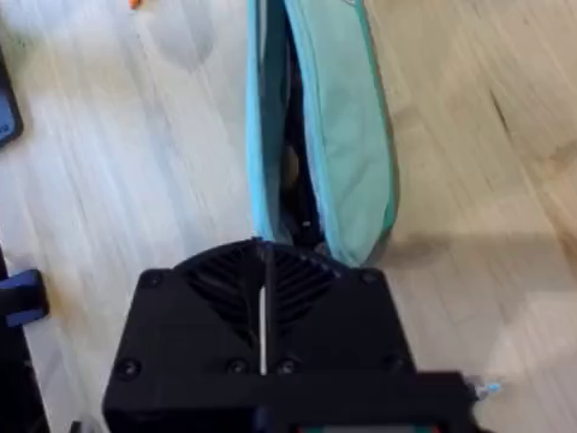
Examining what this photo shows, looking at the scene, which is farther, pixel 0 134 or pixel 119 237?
pixel 0 134

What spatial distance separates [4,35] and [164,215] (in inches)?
10.15

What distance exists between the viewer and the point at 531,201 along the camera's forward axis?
0.289m

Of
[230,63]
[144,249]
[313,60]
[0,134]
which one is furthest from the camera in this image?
[0,134]

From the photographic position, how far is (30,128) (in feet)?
1.336

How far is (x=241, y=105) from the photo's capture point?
1.133 feet

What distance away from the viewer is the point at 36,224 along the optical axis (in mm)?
406

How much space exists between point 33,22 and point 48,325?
0.955ft

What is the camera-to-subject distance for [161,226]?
36.6 cm

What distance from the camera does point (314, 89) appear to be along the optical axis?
0.233 metres

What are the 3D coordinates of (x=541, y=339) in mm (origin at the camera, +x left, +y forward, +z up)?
(-158, 289, -77)

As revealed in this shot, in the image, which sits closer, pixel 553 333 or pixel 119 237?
pixel 553 333

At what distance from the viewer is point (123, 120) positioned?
0.377 meters

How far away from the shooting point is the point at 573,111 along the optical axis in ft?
0.926

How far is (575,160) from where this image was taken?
0.926 ft

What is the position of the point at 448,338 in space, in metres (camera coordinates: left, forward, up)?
(-0.107, 0.304, -0.082)

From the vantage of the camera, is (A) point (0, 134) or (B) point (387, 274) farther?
(A) point (0, 134)

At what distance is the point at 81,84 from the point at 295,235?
25.3 centimetres

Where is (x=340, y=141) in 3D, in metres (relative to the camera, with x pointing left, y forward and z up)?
(-0.028, 0.243, 0.041)

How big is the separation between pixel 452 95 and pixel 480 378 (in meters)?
0.188

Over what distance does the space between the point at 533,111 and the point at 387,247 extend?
4.93 inches

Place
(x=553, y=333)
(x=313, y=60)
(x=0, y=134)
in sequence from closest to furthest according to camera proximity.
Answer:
1. (x=313, y=60)
2. (x=553, y=333)
3. (x=0, y=134)

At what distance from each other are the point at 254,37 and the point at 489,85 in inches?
6.29
